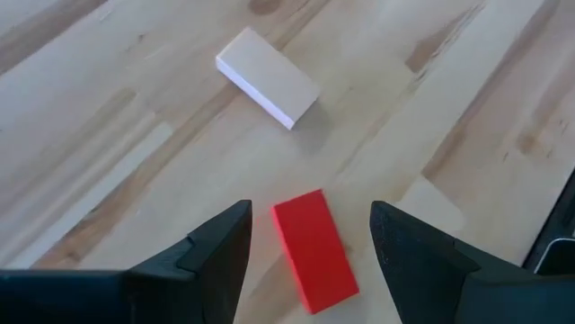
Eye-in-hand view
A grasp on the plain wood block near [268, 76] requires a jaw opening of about 3cm.
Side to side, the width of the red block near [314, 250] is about 3cm.
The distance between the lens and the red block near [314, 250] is 16cm.
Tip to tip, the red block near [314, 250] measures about 6cm.
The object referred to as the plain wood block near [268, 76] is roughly 6cm long.
